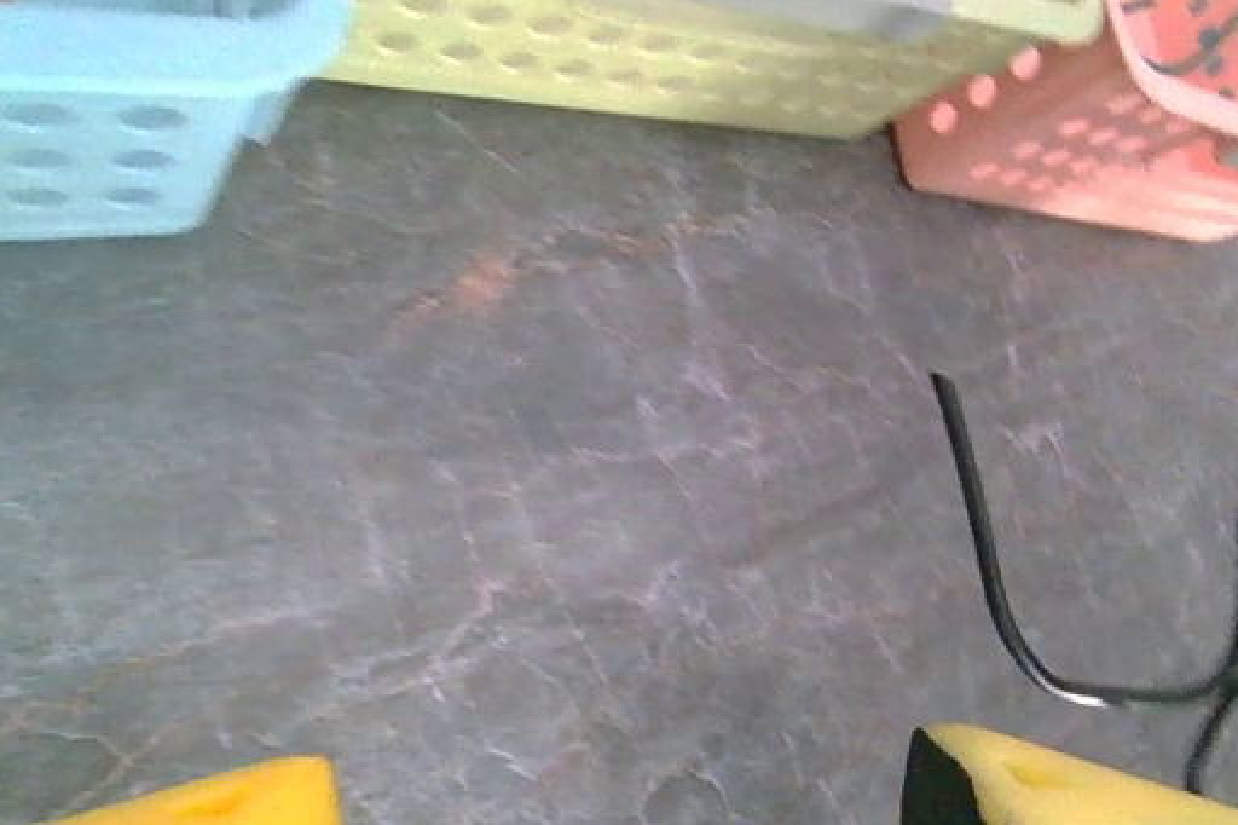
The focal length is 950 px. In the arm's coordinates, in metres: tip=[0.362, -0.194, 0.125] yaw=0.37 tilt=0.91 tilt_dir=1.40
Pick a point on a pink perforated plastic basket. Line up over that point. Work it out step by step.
Pink perforated plastic basket: at (1200, 110)
Going straight down, the gripper lands at: (313, 750)
Error right in the picture: about 0.201 m
Error up in the picture: about 0.160 m
Picture right, in the arm's axes = (cos(yaw), sin(yaw)) = (cos(0.37), sin(0.37)) = (0.932, 0.362)
Picture up, in the arm's axes = (-sin(yaw), cos(yaw)) = (-0.362, 0.932)
Move = error right * picture right + error up * picture up = 0.201 * (0.932, 0.362) + 0.160 * (-0.362, 0.932) = (0.129, 0.222) m
New position = tip + move = (0.362, -0.194) + (0.129, 0.222) = (0.491, 0.028) m
Distance to move = sqrt(0.129^2 + 0.222^2) = 0.257 m
Lined up already (within 0.02 m)? 0.257 >= 0.02, so no
